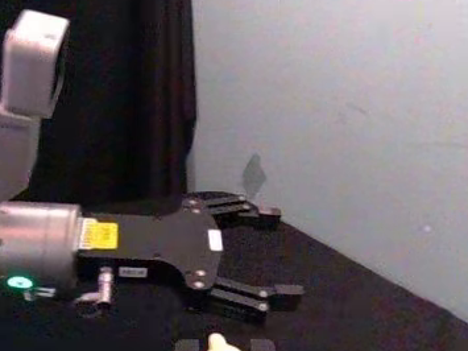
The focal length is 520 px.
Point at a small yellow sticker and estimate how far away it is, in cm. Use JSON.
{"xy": [99, 234], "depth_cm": 35.2}
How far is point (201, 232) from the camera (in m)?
0.364
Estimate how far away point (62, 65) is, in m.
0.270
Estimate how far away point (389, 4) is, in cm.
55.3
